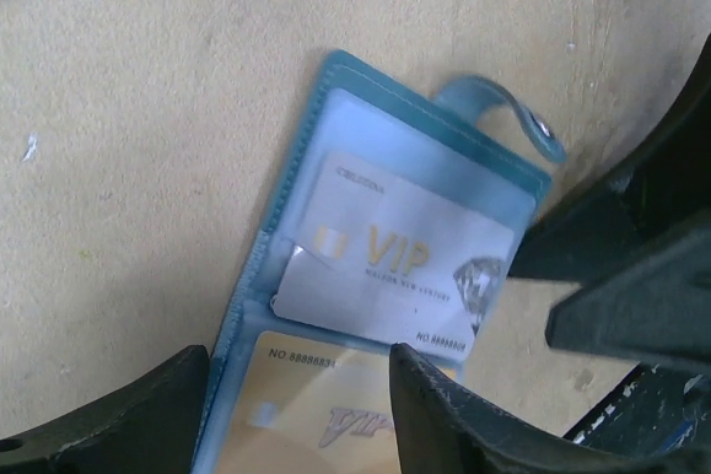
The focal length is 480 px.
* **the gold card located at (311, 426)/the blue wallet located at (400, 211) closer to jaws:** gold card
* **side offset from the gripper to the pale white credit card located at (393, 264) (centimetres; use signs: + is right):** +3.2
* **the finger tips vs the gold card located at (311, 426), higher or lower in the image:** higher
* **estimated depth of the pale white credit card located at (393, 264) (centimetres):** 16.1
